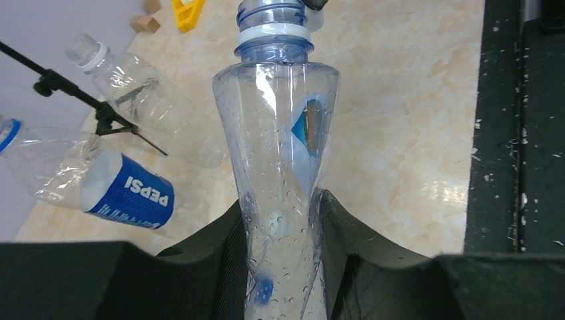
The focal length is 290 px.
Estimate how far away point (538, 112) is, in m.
0.273
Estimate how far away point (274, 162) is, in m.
0.107
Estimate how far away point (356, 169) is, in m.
0.323
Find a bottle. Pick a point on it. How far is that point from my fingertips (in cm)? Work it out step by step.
Where the fingertips would meet: pixel (287, 197), depth ~ 14.9 cm
Bottle: pixel (146, 98), depth ~ 29.5 cm
Forward = object depth - fingertip depth = 29.5 - 14.9 = 14.6 cm
Right of the fingertips ~ -14.5 cm
Down from the fingertips ~ -8.3 cm
Straight-line distance = sqrt(forward**2 + right**2 + down**2) = sqrt(14.6**2 + (-14.5)**2 + (-8.3)**2) = 22.2 cm
